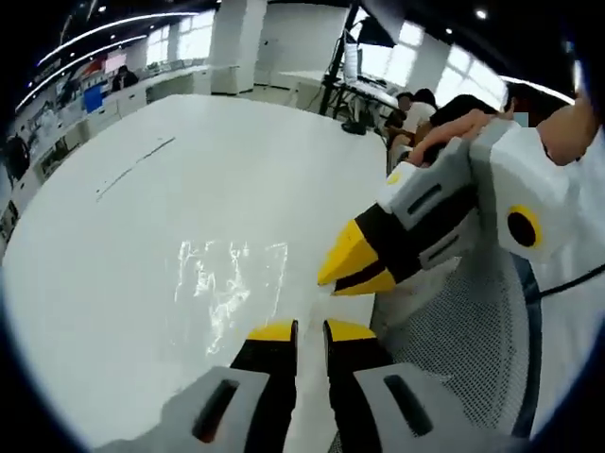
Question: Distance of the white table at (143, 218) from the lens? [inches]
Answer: 10.5 in

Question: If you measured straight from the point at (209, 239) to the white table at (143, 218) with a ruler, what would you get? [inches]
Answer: 6.0 in

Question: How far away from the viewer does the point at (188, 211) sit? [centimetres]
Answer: 29.6 cm

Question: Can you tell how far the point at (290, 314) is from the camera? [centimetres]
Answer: 22.5 cm

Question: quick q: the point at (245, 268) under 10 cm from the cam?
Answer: Nope

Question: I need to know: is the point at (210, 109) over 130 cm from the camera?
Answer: Nope

